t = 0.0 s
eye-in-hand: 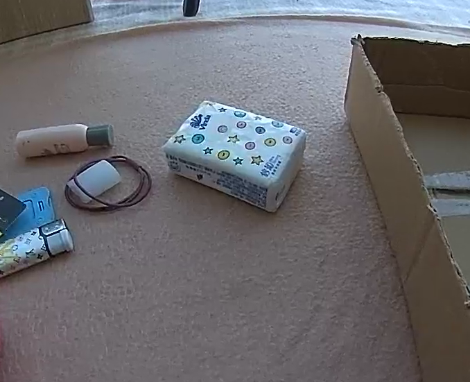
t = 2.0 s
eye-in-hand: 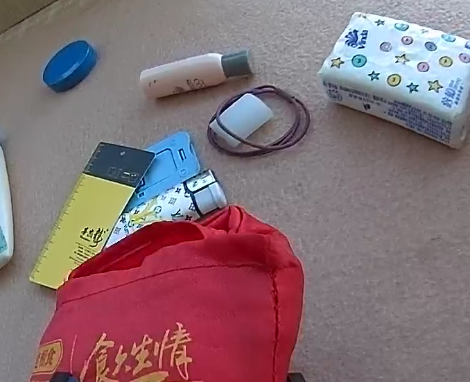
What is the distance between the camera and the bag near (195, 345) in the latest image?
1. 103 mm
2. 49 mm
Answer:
1
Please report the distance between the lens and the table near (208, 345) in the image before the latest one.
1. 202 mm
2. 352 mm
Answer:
1
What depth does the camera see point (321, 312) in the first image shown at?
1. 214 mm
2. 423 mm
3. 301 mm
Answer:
1
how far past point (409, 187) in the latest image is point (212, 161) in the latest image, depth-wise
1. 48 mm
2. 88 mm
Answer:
1
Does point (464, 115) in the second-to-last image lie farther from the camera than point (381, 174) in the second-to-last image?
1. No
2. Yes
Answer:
2
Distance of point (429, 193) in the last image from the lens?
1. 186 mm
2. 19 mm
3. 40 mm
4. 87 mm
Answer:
1
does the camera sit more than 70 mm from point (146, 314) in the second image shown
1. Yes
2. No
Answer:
1
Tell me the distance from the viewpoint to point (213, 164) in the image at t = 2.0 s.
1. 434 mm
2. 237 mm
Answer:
2
